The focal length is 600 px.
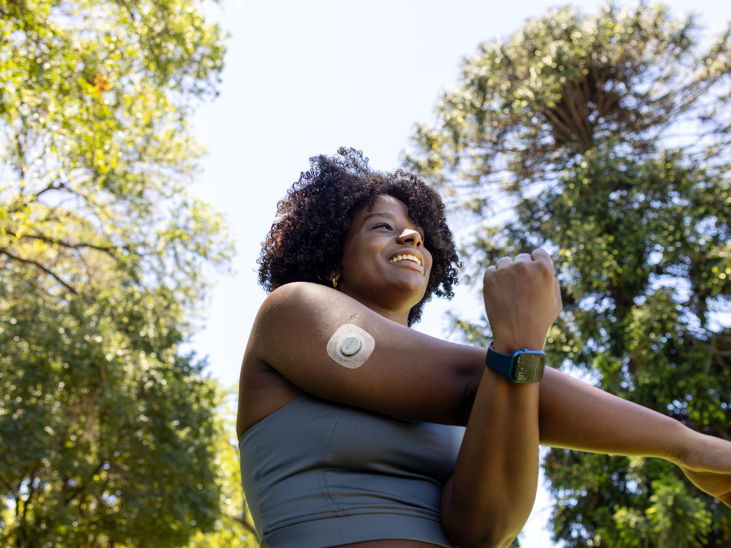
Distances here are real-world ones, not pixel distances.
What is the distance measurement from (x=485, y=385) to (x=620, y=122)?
42.6 ft

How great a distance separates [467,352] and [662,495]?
7547 mm

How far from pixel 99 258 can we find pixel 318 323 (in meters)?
14.1

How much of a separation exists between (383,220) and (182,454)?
10.4m

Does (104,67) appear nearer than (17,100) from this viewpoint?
No

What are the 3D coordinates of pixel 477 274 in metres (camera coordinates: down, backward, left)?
(0.00, -11.49, -2.15)

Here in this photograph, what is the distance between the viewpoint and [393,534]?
1.14 meters

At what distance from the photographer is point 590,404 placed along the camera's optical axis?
1124mm

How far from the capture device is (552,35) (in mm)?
11585

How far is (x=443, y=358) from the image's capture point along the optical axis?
1193 millimetres

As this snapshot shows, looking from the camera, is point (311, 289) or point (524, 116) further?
point (524, 116)

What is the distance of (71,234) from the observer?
1315cm

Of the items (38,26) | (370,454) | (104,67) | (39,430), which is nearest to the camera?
(370,454)

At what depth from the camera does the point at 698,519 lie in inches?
287

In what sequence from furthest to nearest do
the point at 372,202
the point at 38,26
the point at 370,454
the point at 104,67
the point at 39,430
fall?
the point at 39,430
the point at 104,67
the point at 38,26
the point at 372,202
the point at 370,454

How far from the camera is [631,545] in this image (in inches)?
314

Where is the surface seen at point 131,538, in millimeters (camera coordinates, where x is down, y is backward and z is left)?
(5375, -12377, 4746)

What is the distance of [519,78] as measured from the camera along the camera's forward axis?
1165cm

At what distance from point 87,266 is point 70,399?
3.10m

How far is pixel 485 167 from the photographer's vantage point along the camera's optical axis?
12.4 m

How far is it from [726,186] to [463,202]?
4.64 meters

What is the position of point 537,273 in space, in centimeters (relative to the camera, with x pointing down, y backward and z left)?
(0, -111, -32)

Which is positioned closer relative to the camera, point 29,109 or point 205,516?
point 29,109
